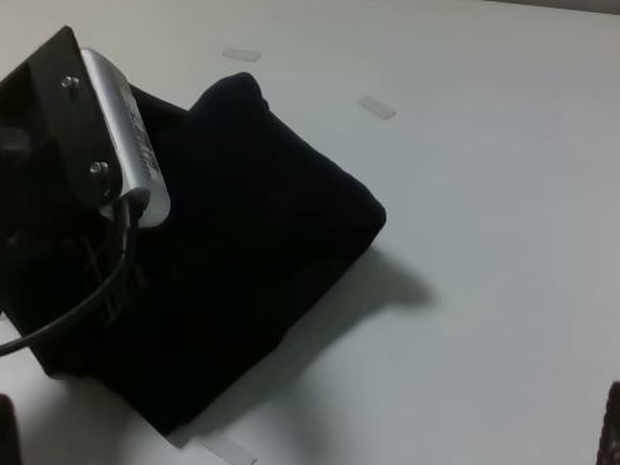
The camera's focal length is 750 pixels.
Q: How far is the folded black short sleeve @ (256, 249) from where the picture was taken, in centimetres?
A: 42.5 cm
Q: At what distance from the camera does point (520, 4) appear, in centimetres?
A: 69.2 cm
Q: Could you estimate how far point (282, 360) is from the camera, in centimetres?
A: 43.9 cm
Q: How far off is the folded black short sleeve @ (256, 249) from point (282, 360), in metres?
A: 0.069 m
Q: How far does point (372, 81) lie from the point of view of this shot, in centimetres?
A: 61.3 cm
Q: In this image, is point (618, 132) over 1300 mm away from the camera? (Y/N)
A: N
